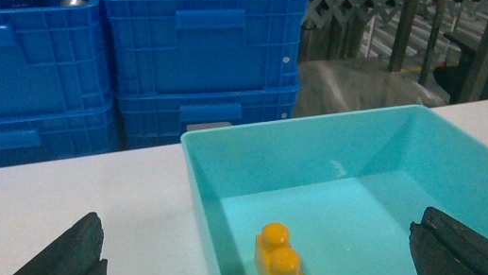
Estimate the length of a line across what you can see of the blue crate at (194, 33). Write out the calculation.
True size ~ 29.6 cm
Edge pixels: (113, 42), (300, 22)
Apparent size = sqrt((300 - 113)**2 + (42 - 22)**2) = 188 px
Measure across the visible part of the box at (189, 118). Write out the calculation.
True size ~ 29.5 cm
Edge pixels: (123, 123), (291, 111)
Apparent size = sqrt((291 - 123)**2 + (123 - 111)**2) = 168 px
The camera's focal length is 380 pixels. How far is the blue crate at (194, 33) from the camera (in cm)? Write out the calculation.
Depth = focal length * true size / apparent size = 380 * 29.6 / 188 = 59.8 cm
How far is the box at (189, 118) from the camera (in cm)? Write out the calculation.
Depth = focal length * true size / apparent size = 380 * 29.5 / 168 = 66.7 cm
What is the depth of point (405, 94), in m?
1.390
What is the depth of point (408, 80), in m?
1.490
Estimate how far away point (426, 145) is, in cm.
48.7
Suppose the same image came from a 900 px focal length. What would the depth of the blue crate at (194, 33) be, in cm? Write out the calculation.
Depth = focal length * true size / apparent size = 900 * 29.6 / 188 = 141.7 cm
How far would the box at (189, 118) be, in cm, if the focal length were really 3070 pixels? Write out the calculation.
Depth = focal length * true size / apparent size = 3070 * 29.5 / 168 = 539.1 cm
